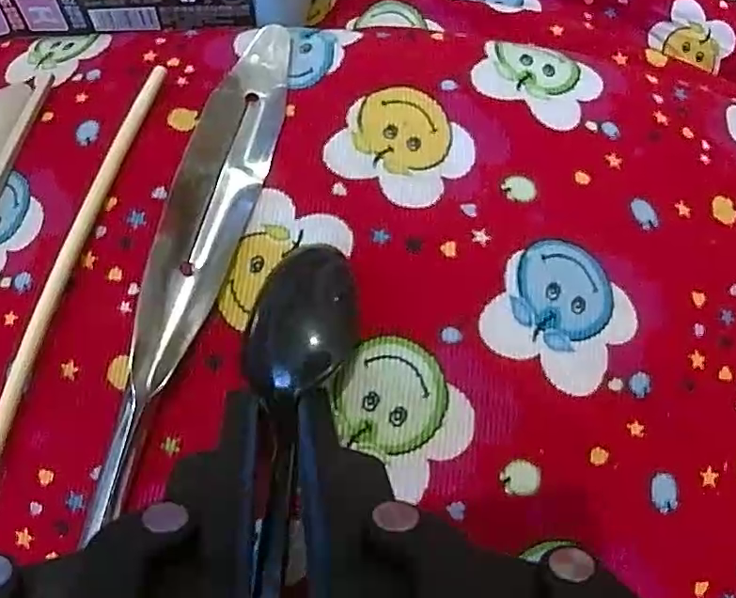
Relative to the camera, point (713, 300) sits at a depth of five inches.
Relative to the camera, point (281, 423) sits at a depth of five inches.
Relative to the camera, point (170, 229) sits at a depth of five inches.
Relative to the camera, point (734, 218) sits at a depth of six inches.
